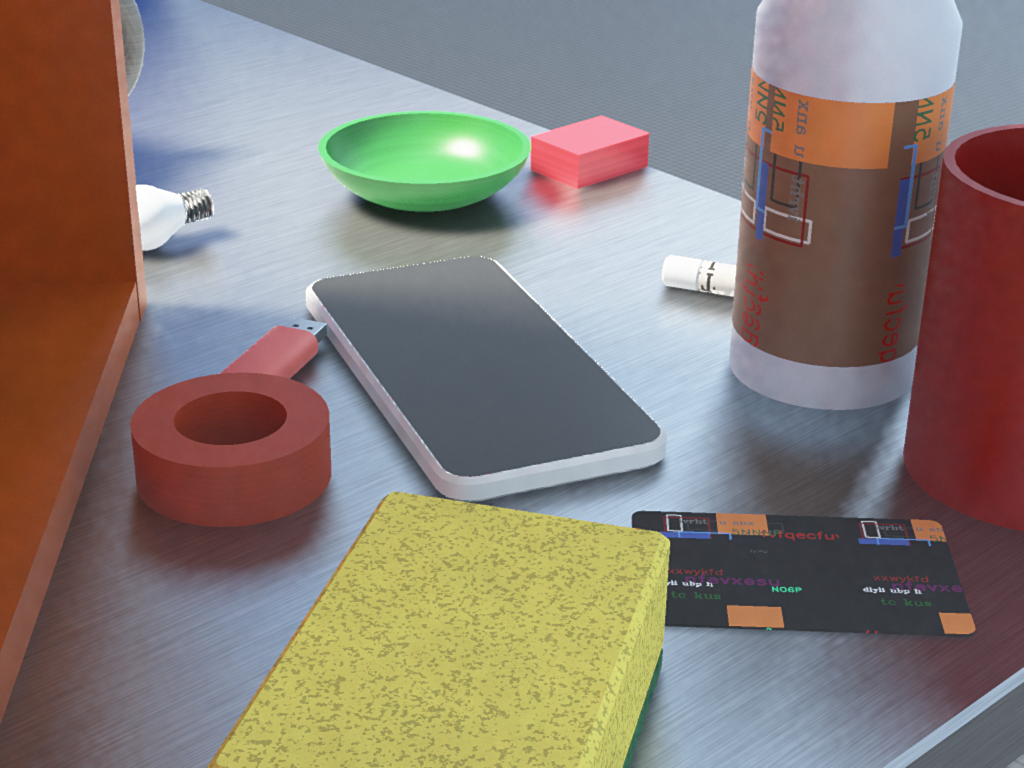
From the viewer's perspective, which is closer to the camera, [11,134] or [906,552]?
[906,552]

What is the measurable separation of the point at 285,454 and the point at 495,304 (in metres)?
0.135

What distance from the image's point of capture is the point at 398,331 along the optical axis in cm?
57.0

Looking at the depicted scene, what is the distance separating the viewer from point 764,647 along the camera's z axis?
0.432 m

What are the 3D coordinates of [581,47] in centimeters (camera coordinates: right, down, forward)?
(16.6, -80.3, 414.1)

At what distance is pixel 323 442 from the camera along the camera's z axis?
49.0cm

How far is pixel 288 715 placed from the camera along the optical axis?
34.6cm

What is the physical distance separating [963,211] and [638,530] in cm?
13.2

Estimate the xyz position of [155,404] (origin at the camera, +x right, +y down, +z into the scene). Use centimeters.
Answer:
(-10.3, 0.6, 50.1)

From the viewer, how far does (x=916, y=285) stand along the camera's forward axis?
0.535 metres

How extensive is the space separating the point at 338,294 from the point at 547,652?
0.836 ft

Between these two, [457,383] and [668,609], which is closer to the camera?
[668,609]

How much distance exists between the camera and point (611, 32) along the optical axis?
4256 millimetres

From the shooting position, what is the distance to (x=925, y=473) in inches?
19.64

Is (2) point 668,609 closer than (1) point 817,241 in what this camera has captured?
Yes

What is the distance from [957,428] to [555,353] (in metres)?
0.135

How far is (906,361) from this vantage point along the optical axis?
1.795 ft
